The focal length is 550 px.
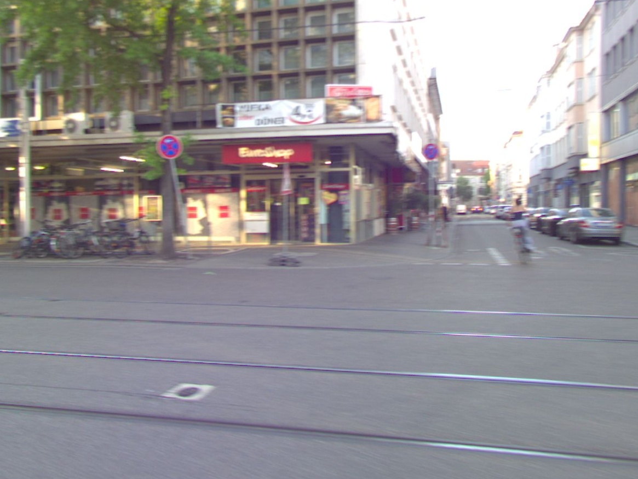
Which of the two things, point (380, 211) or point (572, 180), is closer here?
point (380, 211)

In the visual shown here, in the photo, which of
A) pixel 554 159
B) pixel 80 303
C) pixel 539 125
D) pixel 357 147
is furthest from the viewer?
pixel 539 125

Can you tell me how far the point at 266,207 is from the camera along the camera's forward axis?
22.4 m

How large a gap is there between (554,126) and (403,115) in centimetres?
3368

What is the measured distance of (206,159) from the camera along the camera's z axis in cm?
2198

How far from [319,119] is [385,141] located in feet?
8.32

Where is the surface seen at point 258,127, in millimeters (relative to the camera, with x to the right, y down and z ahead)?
(-1859, -3351, 16729)

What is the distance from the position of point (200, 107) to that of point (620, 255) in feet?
45.5

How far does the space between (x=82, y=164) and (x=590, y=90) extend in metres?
34.8

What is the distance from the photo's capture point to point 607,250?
19183 mm

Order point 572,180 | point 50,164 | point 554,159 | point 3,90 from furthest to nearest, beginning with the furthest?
point 554,159 > point 572,180 > point 50,164 > point 3,90

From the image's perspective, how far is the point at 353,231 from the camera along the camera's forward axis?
1833 centimetres

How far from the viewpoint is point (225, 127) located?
16945 millimetres

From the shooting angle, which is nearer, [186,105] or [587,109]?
[186,105]

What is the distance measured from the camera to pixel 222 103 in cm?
1879

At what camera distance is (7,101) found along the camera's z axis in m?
21.0

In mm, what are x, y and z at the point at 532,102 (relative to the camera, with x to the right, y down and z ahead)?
(26745, -16641, 67219)

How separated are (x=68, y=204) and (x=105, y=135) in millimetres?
3363

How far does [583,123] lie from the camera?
4068 cm

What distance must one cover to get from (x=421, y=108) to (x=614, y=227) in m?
21.9

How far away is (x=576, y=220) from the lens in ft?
69.7

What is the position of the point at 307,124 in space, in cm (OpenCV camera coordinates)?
(-35, -341, 1648)

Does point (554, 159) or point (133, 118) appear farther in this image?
point (554, 159)
